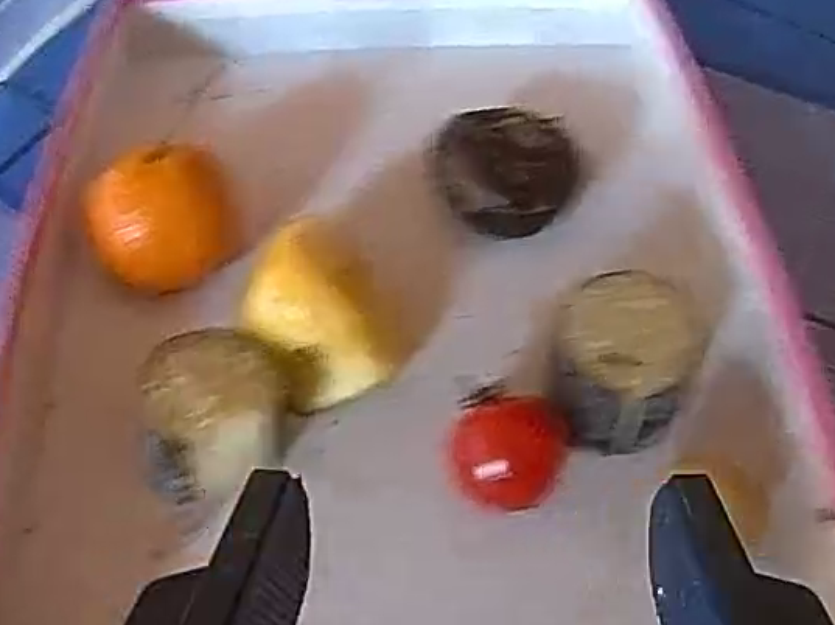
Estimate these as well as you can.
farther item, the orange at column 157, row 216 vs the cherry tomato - The orange.
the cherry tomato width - 2.5 centimeters.
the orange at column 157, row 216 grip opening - 3.9 centimeters.
